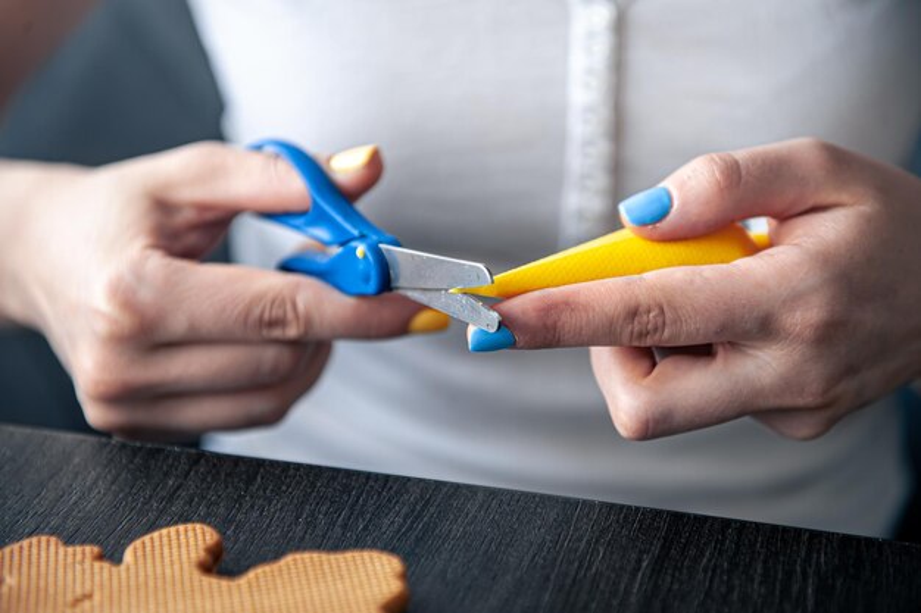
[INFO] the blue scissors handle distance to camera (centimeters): 54.4
